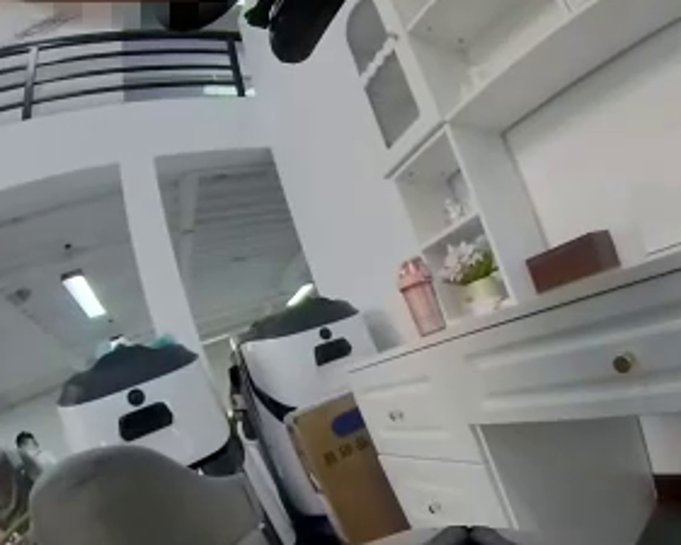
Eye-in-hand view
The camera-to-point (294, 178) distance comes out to 8.2 feet.
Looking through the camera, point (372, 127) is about 4.0 feet away.
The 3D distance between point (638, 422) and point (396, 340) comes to 3.9 feet.
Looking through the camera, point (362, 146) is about 5.7 feet away.
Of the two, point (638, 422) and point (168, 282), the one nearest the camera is point (638, 422).
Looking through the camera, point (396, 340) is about 5.8 feet away.
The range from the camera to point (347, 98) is 5.9 feet.
